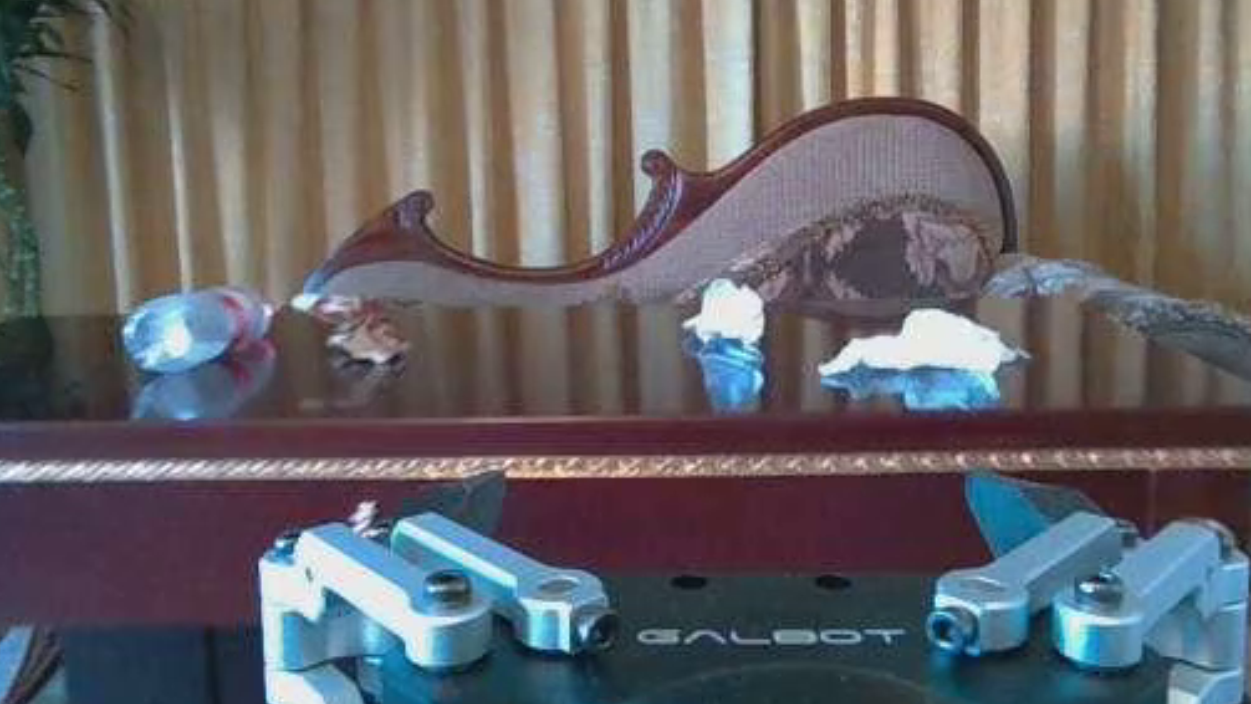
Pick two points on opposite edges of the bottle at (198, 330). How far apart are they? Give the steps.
True size ~ 6.0 cm
Opposite edges: (191, 291), (205, 361)
Size in pixels = sqrt((205 - 191)**2 + (361 - 291)**2) = 71 px
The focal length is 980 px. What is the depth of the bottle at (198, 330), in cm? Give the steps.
Distance from the camera = focal length * true size / size in pixels = 980 * 6.0 / 71 = 82.8 cm
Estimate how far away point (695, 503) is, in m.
0.654
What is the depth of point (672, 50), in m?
2.713
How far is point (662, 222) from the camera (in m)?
2.264
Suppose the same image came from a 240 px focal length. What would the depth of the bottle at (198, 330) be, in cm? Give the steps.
Distance from the camera = focal length * true size / size in pixels = 240 * 6.0 / 71 = 20.3 cm
